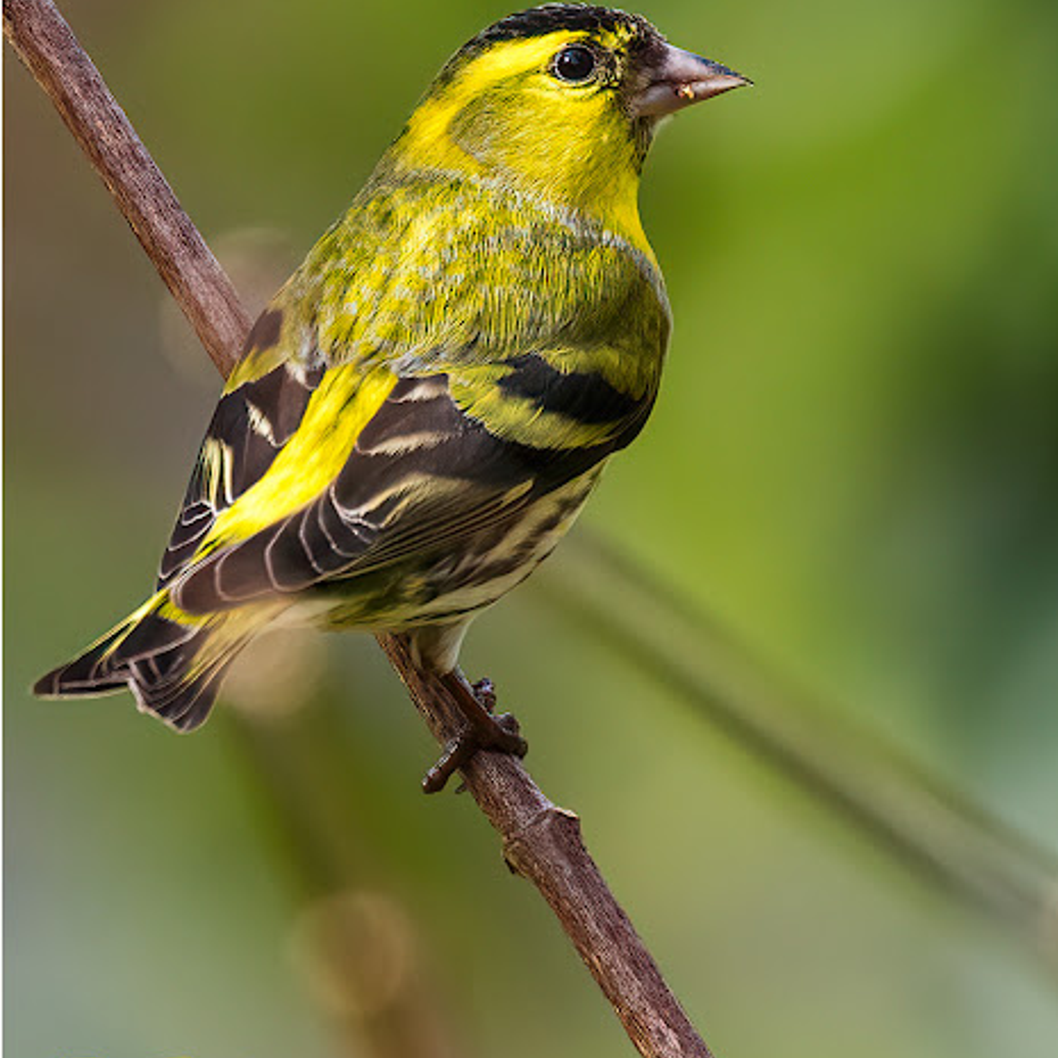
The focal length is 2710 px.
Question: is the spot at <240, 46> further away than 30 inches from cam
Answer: Nope.

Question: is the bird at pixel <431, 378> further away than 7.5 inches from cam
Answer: Yep.

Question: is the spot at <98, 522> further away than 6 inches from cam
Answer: Yep.

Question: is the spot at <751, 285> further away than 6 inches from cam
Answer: Yep.

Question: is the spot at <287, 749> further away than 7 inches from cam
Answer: Yep.

